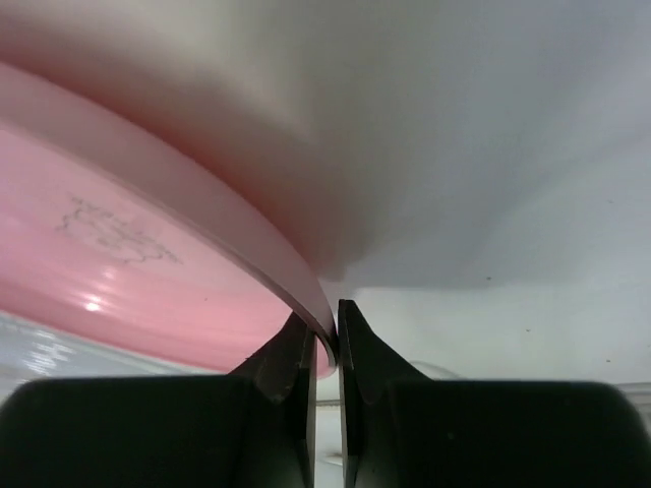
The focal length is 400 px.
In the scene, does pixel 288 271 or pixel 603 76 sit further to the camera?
pixel 288 271

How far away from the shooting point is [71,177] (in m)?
0.114

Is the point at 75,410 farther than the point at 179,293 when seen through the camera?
No

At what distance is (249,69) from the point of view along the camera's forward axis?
0.079m

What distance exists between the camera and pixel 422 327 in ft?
0.590

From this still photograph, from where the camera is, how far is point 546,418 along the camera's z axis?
0.032 meters

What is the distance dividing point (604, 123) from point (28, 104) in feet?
0.342

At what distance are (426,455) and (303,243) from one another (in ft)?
0.343

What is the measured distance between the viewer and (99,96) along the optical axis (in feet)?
0.306

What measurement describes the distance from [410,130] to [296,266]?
0.044 m

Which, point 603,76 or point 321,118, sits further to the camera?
point 321,118

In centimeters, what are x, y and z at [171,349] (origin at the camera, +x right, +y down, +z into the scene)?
(-8.8, 5.4, 21.6)

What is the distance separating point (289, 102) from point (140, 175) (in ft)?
0.109

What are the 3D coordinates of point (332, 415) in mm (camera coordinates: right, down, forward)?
(-1, 180, 431)

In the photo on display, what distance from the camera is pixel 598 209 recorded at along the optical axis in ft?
0.307

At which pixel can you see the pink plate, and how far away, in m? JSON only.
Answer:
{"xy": [123, 265], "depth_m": 0.167}

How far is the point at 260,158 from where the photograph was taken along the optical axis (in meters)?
0.101

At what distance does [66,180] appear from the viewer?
116mm
